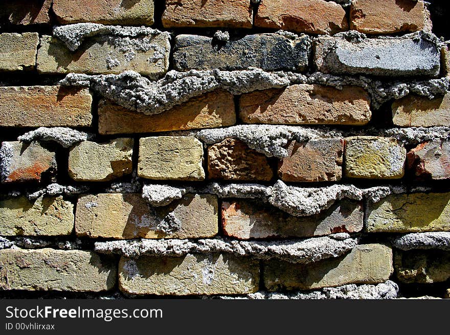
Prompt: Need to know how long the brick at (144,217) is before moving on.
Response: About 9 in

